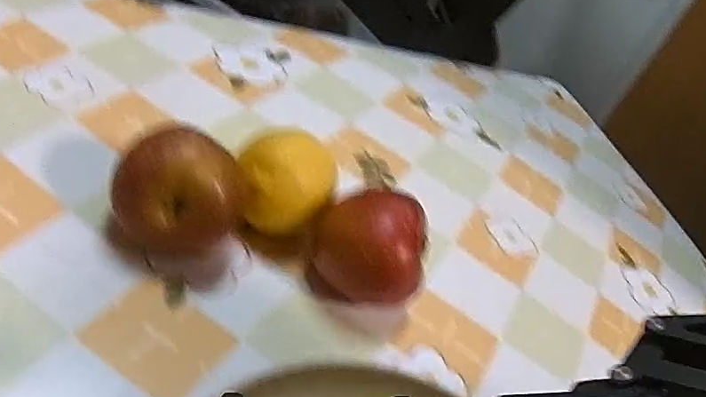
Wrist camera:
Is the dark red apple at (x=368, y=241) narrow enough relative to a 100 millimetres gripper opening?
(A) Yes (B) No
(A)
Down or up in the picture: which way must the lemon at (x=289, y=172) go to end up at the dark red apple at (x=368, y=241)?
(A) down (B) up
(A)
